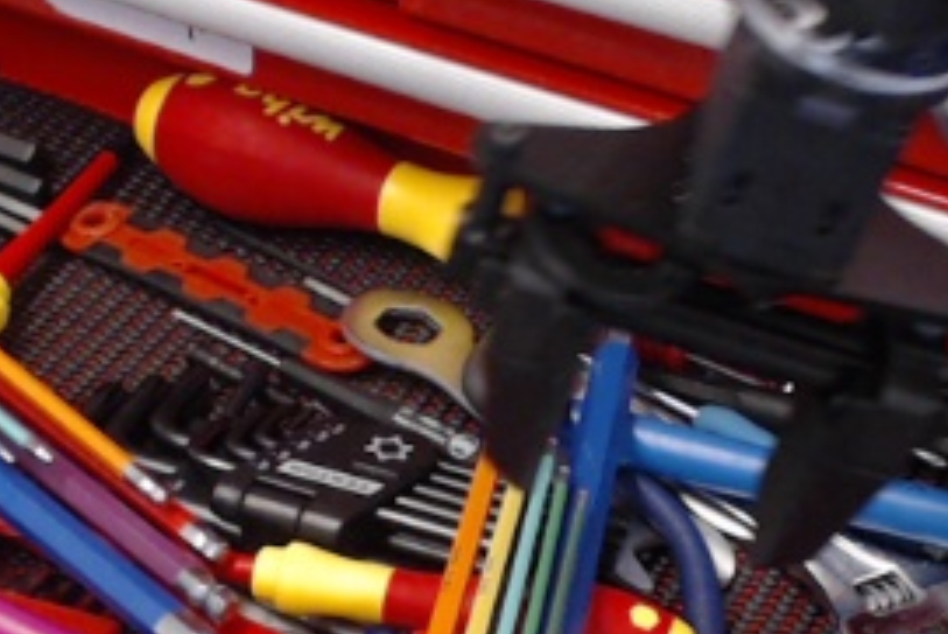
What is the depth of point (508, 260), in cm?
36.5
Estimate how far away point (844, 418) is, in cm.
36.8
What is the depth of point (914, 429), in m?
0.37
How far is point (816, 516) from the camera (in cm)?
38.6
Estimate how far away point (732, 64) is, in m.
0.35
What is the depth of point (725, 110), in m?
0.34
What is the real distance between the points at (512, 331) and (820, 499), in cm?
6.4
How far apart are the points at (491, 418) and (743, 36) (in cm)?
8.1
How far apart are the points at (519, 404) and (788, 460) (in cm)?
5.9
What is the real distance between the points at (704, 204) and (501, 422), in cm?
6.0
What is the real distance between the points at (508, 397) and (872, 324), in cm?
6.6
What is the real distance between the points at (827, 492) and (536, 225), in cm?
7.2
